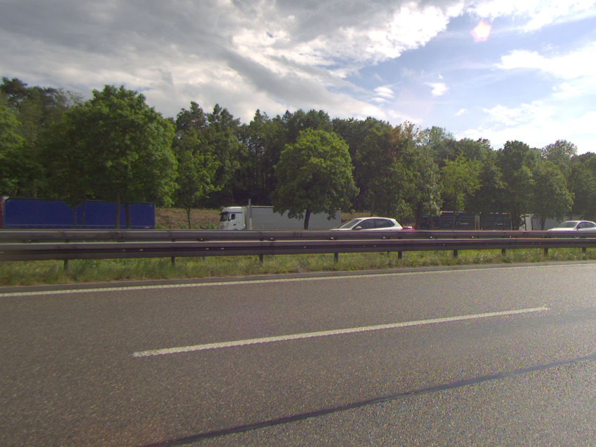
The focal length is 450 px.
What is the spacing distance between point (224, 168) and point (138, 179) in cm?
4140

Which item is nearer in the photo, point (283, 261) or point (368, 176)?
point (283, 261)

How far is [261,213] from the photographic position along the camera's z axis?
58668 millimetres

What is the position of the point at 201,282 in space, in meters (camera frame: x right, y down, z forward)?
(-1.93, 1.14, 9.47)

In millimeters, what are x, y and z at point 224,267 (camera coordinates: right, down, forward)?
(-1574, 916, 10032)

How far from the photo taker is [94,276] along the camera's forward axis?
914cm

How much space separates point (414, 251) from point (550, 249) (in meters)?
4.65

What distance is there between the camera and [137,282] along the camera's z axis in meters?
9.45

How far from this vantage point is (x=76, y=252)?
9.26 metres

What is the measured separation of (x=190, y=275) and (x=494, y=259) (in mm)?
8540

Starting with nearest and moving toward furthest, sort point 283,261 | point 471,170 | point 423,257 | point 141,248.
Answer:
1. point 141,248
2. point 283,261
3. point 423,257
4. point 471,170

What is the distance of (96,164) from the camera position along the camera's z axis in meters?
36.1

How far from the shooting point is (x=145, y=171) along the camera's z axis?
3527 centimetres

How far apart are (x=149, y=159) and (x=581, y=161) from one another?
190ft

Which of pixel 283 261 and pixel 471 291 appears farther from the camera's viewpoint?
pixel 283 261

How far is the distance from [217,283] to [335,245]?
339cm

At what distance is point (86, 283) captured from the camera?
903 centimetres

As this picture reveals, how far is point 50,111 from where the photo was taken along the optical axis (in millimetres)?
67075

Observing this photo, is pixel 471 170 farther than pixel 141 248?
Yes

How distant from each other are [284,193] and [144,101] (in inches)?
540

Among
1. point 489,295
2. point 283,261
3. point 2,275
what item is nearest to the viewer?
point 489,295

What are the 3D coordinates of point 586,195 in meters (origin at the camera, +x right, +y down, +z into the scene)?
(44.75, -4.08, 65.57)

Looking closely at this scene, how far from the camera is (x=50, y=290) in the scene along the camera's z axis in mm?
7905
